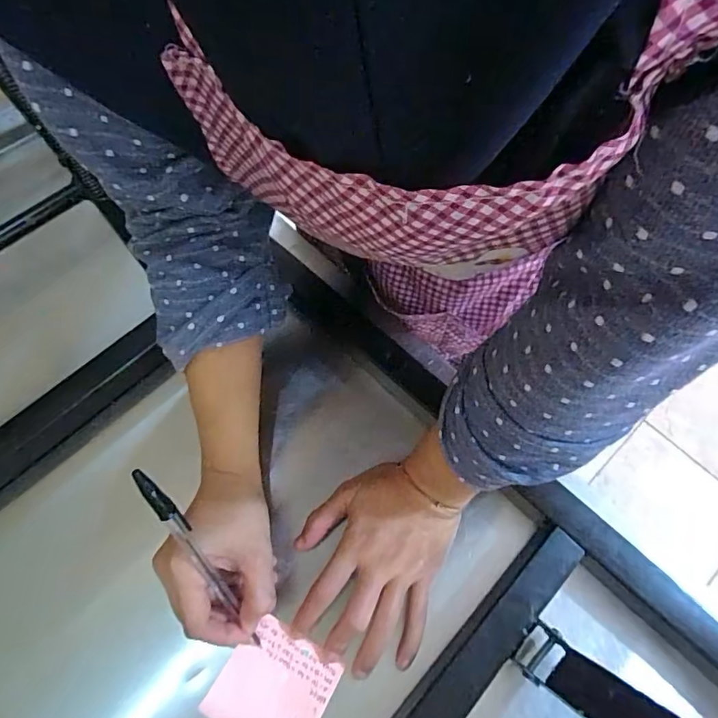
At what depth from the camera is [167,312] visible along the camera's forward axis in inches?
13.99

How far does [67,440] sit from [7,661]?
0.17 meters

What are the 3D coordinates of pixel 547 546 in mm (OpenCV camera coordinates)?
(139, 138, 372)

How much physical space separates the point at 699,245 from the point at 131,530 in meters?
0.45

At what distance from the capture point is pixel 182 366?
0.37 metres

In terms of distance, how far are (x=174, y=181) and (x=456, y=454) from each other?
0.789 feet

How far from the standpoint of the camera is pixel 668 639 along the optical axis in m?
0.37

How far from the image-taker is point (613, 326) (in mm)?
203

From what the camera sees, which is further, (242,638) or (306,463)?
(306,463)

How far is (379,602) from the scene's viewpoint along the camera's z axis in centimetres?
35.9

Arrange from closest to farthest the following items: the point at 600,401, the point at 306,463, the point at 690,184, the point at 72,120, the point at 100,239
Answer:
the point at 690,184
the point at 600,401
the point at 72,120
the point at 306,463
the point at 100,239

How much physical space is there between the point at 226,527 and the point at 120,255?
1.115ft

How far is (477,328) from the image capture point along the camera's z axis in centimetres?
47.3

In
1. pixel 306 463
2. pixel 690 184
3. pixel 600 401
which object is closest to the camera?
pixel 690 184

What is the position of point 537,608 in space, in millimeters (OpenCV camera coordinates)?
(125, 175, 354)

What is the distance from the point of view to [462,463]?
1.083ft

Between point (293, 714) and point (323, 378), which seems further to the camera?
point (323, 378)

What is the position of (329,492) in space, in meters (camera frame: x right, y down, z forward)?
(-0.025, 0.110, 0.418)

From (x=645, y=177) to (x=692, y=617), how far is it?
1.094ft

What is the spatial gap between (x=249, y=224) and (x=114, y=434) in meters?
0.24

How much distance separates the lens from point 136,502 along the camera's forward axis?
1.436ft

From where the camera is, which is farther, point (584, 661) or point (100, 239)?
point (100, 239)

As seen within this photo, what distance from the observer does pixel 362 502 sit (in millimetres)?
383
